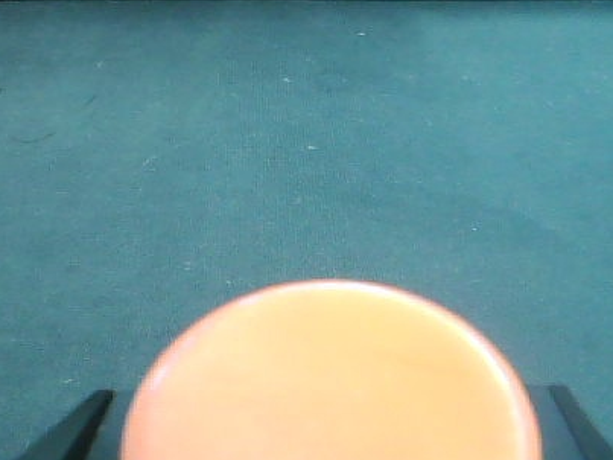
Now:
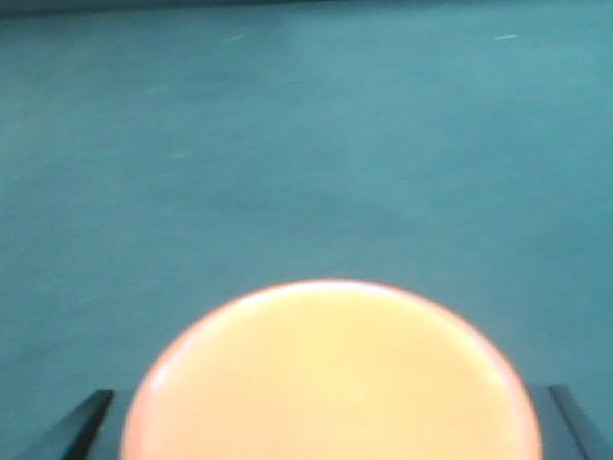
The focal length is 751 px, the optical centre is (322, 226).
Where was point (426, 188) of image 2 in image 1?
[561, 199]
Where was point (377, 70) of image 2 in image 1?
[507, 75]
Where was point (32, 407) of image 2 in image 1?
hidden
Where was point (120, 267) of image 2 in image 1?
[254, 255]
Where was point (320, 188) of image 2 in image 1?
[451, 191]
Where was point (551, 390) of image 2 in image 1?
on the gripper
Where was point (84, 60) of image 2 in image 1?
[214, 47]
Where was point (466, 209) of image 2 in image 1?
[604, 225]
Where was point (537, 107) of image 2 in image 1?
out of view
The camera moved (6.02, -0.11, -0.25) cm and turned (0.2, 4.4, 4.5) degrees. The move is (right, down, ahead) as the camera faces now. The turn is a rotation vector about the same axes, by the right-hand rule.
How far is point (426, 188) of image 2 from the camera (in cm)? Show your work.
Match in image 1: (561, 199)
Lens distortion: small
Without the rotation = (561, 199) rotated by (-0.2, -4.4, -4.5) degrees = (496, 186)
Parallax in x = 496 − 426 = 70 px
Pixels from centre = 496 − 322 = 174 px
Depth = (focal length × move right − pixels from centre × move ahead) / parallax = (751 × 6.02 − 174 × (-0.25)) / 70 = (4521.02 − (-43.5)) / 70 = 4564.52 / 70 = 65.2 cm
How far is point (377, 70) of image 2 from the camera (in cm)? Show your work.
Match in image 1: (507, 75)
Lens distortion: small
Without the rotation = (507, 75) rotated by (-0.2, -4.4, -4.5) degrees = (435, 68)
Parallax in x = 435 − 377 = 58 px
Pixels from centre = 435 − 322 = 113 px
Depth = (focal length × move right − pixels from centre × move ahead) / parallax = (751 × 6.02 − 113 × (-0.25)) / 58 = (4521.02 − (-28.25)) / 58 = 4549.27 / 58 = 78.4 cm
